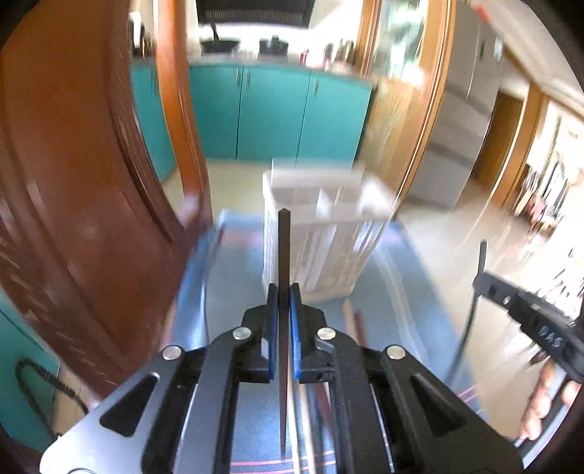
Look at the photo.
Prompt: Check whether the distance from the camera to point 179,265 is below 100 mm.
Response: no

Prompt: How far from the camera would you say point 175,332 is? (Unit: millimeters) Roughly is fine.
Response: 247

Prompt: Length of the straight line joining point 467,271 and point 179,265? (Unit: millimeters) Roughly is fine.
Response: 1671

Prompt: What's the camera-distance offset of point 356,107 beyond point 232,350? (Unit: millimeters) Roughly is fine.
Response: 1199

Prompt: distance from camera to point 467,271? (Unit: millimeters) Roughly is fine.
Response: 1137

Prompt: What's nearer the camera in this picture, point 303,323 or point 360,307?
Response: point 303,323

